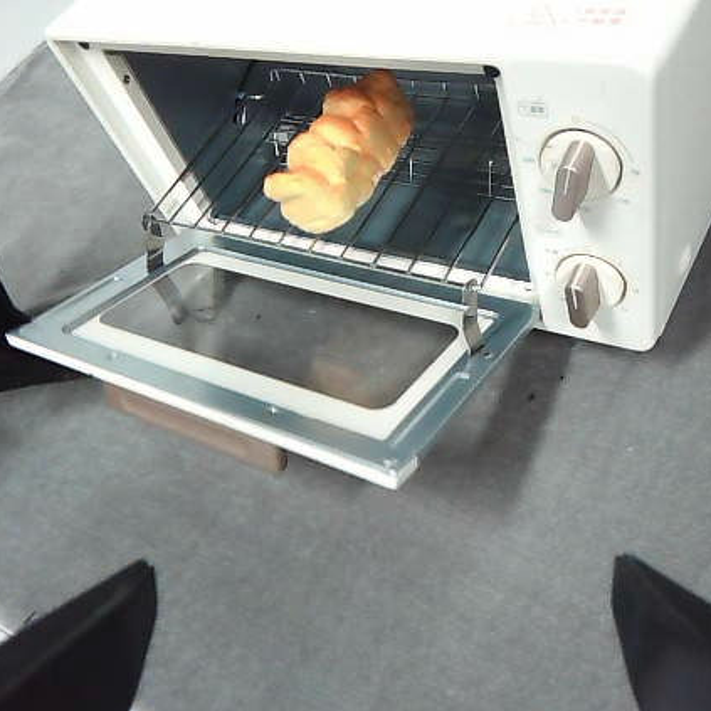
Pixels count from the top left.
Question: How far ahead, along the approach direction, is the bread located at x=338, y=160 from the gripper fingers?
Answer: Along where the gripper points, the separation between its tips and the bread located at x=338, y=160 is 13.5 inches.

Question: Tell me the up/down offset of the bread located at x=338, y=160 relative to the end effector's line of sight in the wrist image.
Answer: To bring the jaws onto the bread located at x=338, y=160 vertically in the wrist view, the gripper should travel 1.7 inches up.

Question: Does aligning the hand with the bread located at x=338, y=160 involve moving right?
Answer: No.

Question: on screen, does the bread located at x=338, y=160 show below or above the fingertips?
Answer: In the picture, the bread located at x=338, y=160 is above the fingertips.

